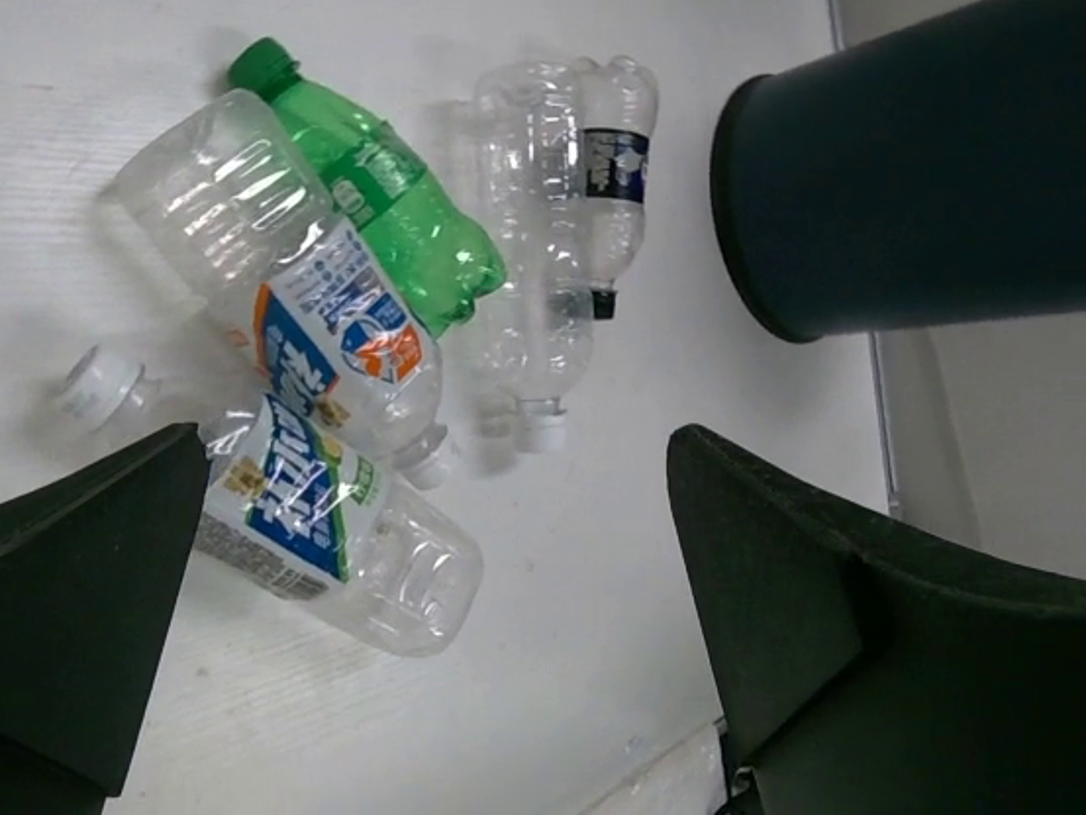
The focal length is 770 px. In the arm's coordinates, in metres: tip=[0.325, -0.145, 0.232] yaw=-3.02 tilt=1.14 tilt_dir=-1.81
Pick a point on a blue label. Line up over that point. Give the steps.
Blue label: at (612, 149)
Going straight down, the gripper lands at: (135, 447)
Error right in the picture ≈ 0.242 m
Error up in the picture ≈ 0.171 m
Picture right, in the arm's axes = (cos(yaw), sin(yaw)) = (cos(-3.02), sin(-3.02)) = (-0.993, -0.121)
Picture up, in the arm's axes = (-sin(yaw), cos(yaw)) = (0.121, -0.993)
Move = error right × picture right + error up × picture up = 0.242 × (-0.993, -0.121) + 0.171 × (0.121, -0.993) = (-0.220, -0.199) m
New position = tip + move = (0.325, -0.145) + (-0.220, -0.199) = (0.105, -0.344) m
Distance to move = √((-0.220)² + (-0.199)²) = 0.297 m
Lined up already (within 0.02 m)? 0.297 ≥ 0.02, so no
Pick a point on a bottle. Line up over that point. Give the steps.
Bottle: at (440, 257)
Going straight down, the gripper lands at: (135, 447)
Error right in the picture ≈ 0.119 m
Error up in the picture ≈ 0.088 m
Picture right, in the arm's axes = (cos(yaw), sin(yaw)) = (cos(-3.02), sin(-3.02)) = (-0.993, -0.121)
Picture up, in the arm's axes = (-sin(yaw), cos(yaw)) = (0.121, -0.993)
Move = error right × picture right + error up × picture up = 0.119 × (-0.993, -0.121) + 0.088 × (0.121, -0.993) = (-0.108, -0.102) m
New position = tip + move = (0.325, -0.145) + (-0.108, -0.102) = (0.217, -0.247) m
Distance to move = √((-0.108)² + (-0.102)²) = 0.149 m
Lined up already (within 0.02 m)? 0.149 ≥ 0.02, so no
